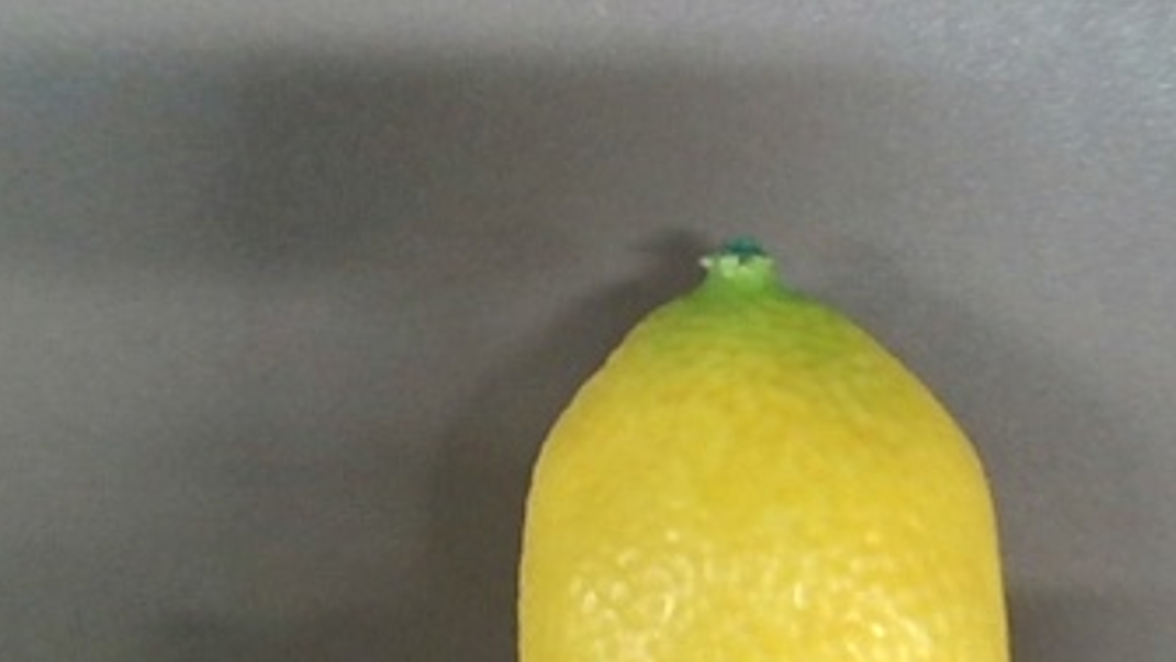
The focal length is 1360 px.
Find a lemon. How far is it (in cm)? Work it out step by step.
Position in the image: (768, 660)
Edges: (519, 625), (1006, 625)
Size in the image = 1006 - 519 = 487 px
Actual size ≈ 5.3 cm
Depth = focal length · actual size / size in the image = 1360 · 5.3 / 487 = 14.8 cm
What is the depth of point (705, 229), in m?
0.18
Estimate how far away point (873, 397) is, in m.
0.15
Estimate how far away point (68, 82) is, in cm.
18.1
